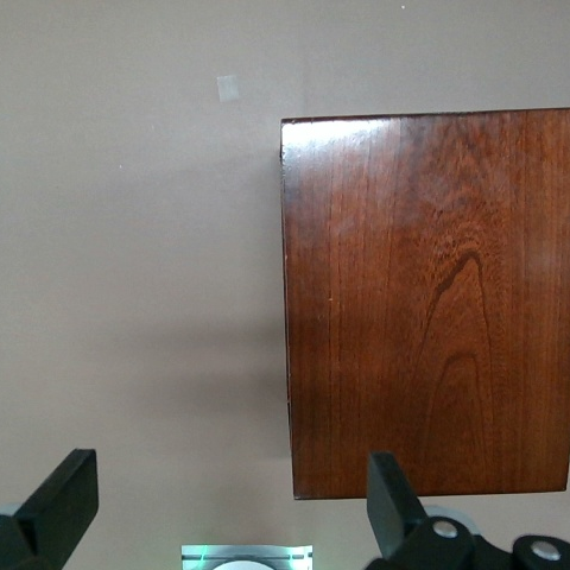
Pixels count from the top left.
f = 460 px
State whether the box at (430, 297) appears left or right of the gripper. Use a full sentence. With respect to the fingers, the box at (430, 297) is located on the right.
Work out whether, in its camera frame, the gripper shifts up or down to point straight at the box at (430, 297). Use a full sentence. Judging by the wrist camera, the tool tip reaches alignment with the box at (430, 297) by moving up.
Along the tool's pointing axis, how far past the tip is the box at (430, 297)? Use a full sentence. The remaining forward travel before the fingers are even with the box at (430, 297) is 23.5 centimeters.
